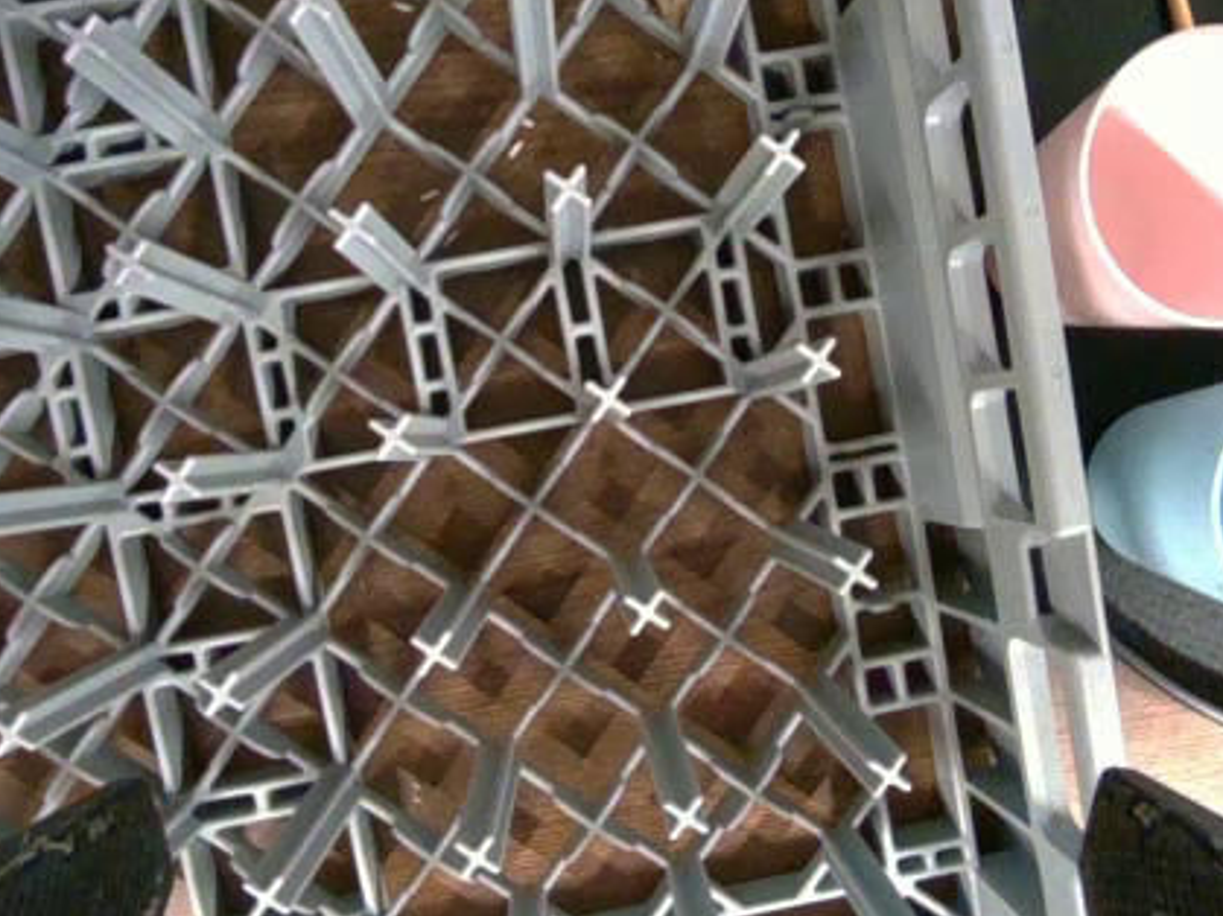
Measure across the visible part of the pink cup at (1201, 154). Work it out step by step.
Actual span ≈ 7.6 cm
Endpoints: (1201, 27), (1201, 328)
Span in the image = 328 − 27 = 301 px
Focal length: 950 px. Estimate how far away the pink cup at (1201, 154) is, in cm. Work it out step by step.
Depth = focal length × actual span ÷ span in the image = 950 × 7.6 ÷ 301 = 24.0 cm
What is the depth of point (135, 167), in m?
0.297
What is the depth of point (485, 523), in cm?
31.8
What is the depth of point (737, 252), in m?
0.309
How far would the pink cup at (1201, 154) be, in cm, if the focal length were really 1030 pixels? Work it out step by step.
Depth = focal length × actual span ÷ span in the image = 1030 × 7.6 ÷ 301 = 26.0 cm
